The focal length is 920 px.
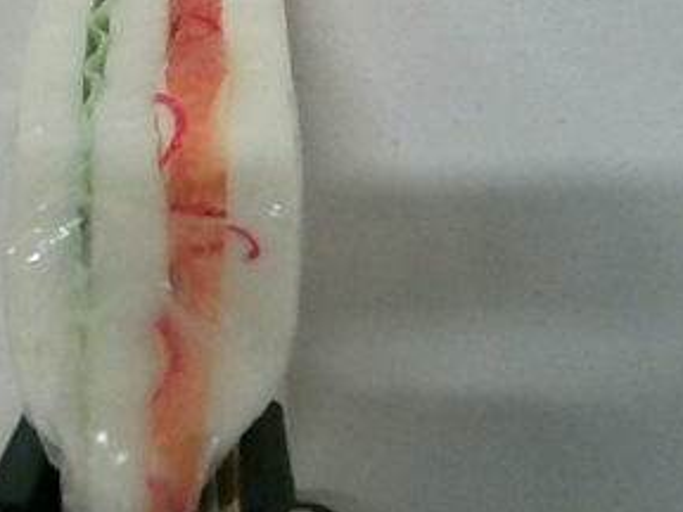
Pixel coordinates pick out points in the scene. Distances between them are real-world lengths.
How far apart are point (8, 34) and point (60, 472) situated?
0.110 meters

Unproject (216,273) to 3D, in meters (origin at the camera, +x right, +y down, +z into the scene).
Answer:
(-0.019, 0.003, 0.137)

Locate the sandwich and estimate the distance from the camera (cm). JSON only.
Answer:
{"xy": [155, 288], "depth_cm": 13.3}

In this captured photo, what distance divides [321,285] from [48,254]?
93 millimetres

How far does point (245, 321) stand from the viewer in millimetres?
137

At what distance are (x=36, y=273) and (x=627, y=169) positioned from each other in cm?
13.7

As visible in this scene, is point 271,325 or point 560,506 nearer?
point 271,325

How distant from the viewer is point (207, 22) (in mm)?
152

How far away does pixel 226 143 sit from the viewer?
0.140m

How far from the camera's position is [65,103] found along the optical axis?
140 mm

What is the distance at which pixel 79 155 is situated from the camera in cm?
13.5

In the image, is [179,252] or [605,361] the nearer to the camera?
[179,252]

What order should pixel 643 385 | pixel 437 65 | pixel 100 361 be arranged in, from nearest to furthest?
pixel 100 361, pixel 437 65, pixel 643 385

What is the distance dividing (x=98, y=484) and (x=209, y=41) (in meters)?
0.071

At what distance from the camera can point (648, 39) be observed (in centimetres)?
20.6

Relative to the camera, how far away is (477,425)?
22.7cm

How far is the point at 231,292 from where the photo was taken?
0.449 feet

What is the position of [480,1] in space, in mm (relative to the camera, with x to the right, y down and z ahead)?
(30, -56, 202)
